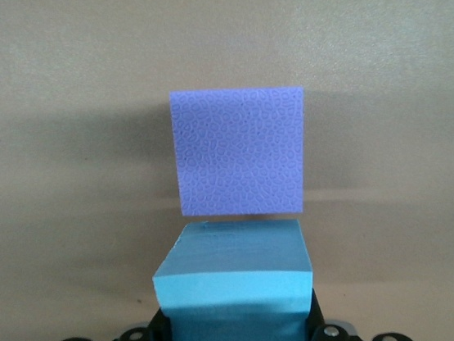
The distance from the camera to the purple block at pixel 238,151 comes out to fifteen centimetres.
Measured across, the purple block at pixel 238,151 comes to six centimetres.
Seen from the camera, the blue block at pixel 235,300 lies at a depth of twelve centimetres.
